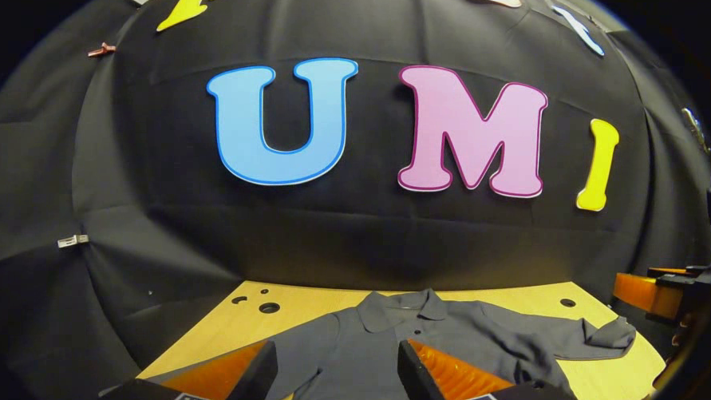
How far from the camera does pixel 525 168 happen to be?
49.7 centimetres

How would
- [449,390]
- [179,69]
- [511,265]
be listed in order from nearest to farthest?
[449,390] < [179,69] < [511,265]

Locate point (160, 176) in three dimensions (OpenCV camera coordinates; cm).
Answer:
(-52.1, -9.2, 54.5)

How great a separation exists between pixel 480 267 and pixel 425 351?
567 mm

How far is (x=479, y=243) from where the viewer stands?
0.577 metres

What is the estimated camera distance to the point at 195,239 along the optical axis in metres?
0.604

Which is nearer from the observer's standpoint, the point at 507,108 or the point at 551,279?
the point at 507,108

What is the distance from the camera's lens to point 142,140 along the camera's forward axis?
51.1 centimetres

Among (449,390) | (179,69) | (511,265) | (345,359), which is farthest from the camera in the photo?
(511,265)

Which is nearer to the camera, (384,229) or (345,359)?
(345,359)

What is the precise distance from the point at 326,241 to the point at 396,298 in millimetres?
241

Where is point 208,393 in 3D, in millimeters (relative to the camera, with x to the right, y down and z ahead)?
(-62, 91, 64)

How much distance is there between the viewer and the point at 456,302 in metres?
0.541

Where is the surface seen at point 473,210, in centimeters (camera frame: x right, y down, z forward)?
(27.4, 2.0, 54.8)

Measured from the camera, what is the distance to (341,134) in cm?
50.9

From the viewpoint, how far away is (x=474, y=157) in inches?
19.74

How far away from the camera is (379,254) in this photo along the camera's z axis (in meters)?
0.604

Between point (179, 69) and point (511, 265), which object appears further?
point (511, 265)

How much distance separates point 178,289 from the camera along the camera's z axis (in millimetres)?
580

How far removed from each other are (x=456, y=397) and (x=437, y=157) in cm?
49.7

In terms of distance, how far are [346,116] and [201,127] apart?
343 mm

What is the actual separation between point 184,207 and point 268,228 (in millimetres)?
251

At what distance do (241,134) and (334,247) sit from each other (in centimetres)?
37.3
